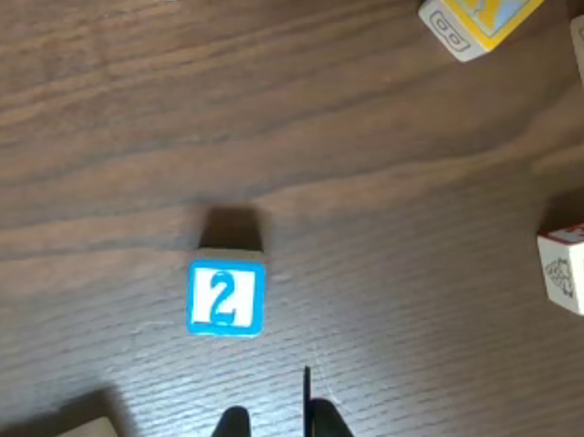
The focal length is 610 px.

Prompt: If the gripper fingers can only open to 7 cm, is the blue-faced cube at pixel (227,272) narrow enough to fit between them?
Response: Yep

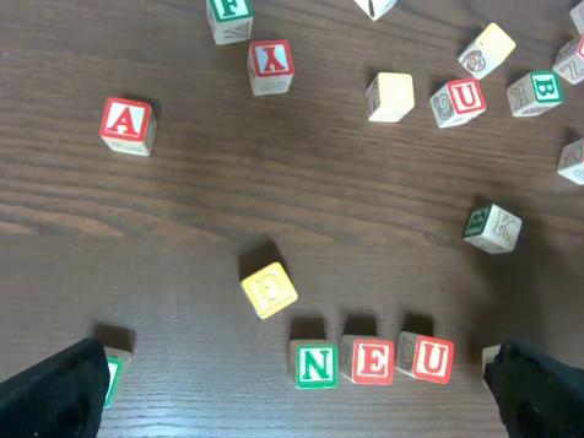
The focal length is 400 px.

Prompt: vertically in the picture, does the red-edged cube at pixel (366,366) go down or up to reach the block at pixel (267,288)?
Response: Up

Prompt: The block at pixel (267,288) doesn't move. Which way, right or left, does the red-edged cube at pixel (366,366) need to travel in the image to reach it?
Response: Left

